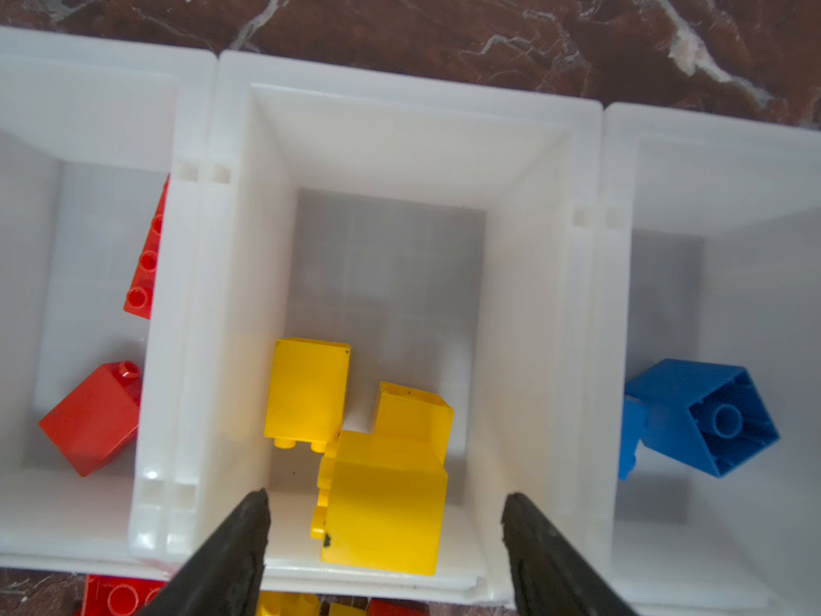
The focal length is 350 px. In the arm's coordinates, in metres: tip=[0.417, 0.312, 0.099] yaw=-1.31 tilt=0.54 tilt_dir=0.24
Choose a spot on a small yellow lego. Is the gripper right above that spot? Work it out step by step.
Small yellow lego: at (310, 368)
Going straight down, the gripper lands at: (377, 475)
Offset right in the image ~ -0.029 m
Offset up in the image ~ 0.031 m
Image right, in the arm's axes = (cos(yaw), sin(yaw)) = (cos(-1.31), sin(-1.31)) = (0.258, -0.966)
Image up, in the arm's axes = (-sin(yaw), cos(yaw)) = (0.966, 0.258)
Move = offset right * image right + offset up * image up = -0.029 * (0.258, -0.966) + 0.031 * (0.966, 0.258) = (0.022, 0.036) m
Target = tip + move = (0.417, 0.312) + (0.022, 0.036) = (0.439, 0.348) m
Length of the move = sqrt(0.022**2 + 0.036**2) = 0.042 m
Lined up (within 0.02 m)? 0.042 >= 0.02, so no
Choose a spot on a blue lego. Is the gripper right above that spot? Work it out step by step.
Blue lego: at (710, 426)
Going straight down, the gripper lands at: (377, 475)
Offset right in the image ~ 0.139 m
Offset up in the image ~ 0.008 m
Image right, in the arm's axes = (cos(yaw), sin(yaw)) = (cos(-1.31), sin(-1.31)) = (0.258, -0.966)
Image up, in the arm's axes = (-sin(yaw), cos(yaw)) = (0.966, 0.258)
Move = offset right * image right + offset up * image up = 0.139 * (0.258, -0.966) + 0.008 * (0.966, 0.258) = (0.044, -0.132) m
Target = tip + move = (0.417, 0.312) + (0.044, -0.132) = (0.461, 0.180) m
Length of the move = sqrt(0.044**2 + (-0.132)**2) = 0.139 m
Lined up (within 0.02 m)? 0.139 >= 0.02, so no
